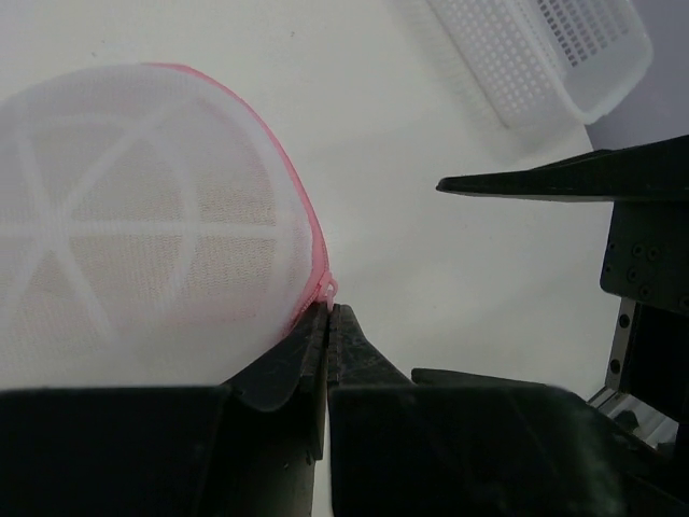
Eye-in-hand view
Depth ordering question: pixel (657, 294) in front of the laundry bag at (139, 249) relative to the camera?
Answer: Yep
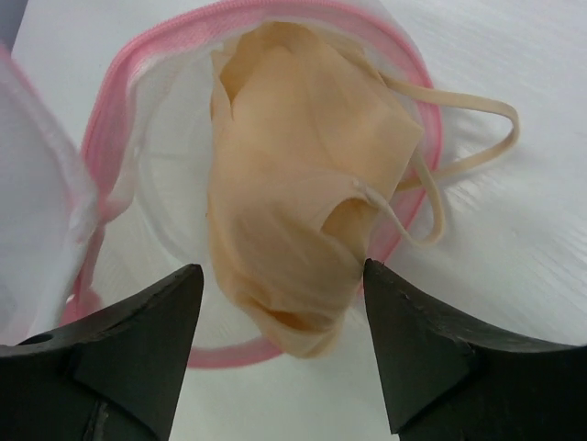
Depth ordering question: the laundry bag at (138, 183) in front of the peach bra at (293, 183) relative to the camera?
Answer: Nope
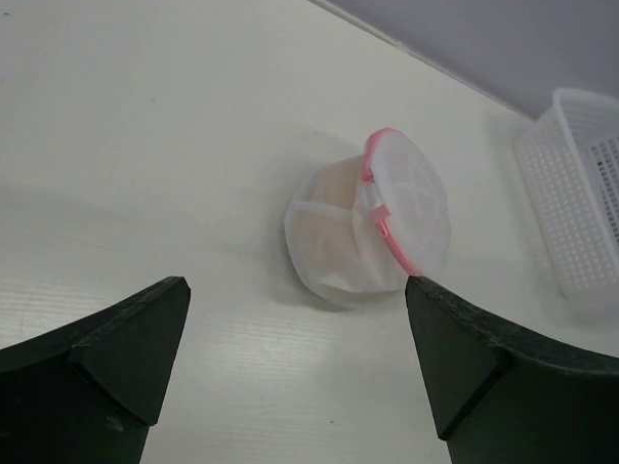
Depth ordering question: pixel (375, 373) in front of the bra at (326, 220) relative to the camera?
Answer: Nope
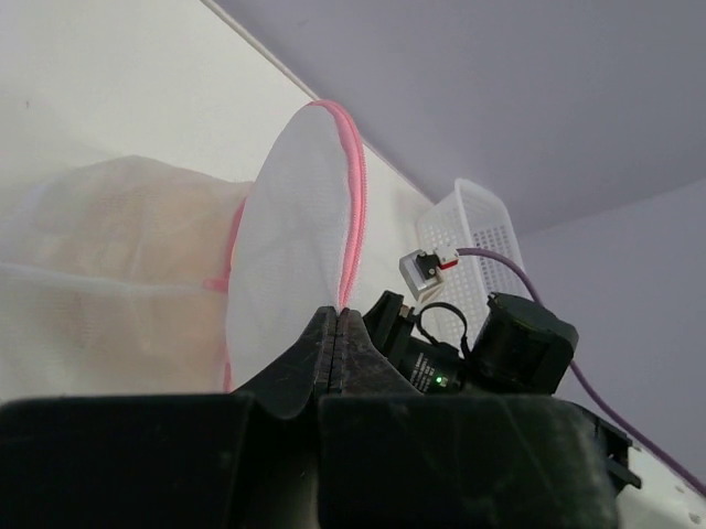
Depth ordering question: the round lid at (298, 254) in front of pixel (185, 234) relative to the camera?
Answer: Yep
